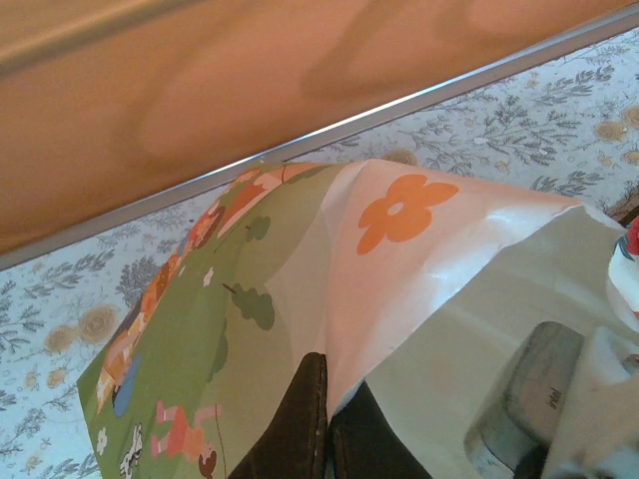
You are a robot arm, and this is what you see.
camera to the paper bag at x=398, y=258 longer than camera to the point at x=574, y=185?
no

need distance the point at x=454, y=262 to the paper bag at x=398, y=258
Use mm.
Approximately 13 mm.

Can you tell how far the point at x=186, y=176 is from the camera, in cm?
It's roughly 47.9 cm from the lens.

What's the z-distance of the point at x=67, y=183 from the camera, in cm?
Looks like 43.1 cm.

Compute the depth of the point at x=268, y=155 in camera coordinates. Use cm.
It's about 47.9 cm away.

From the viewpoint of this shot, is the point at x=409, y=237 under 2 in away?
no

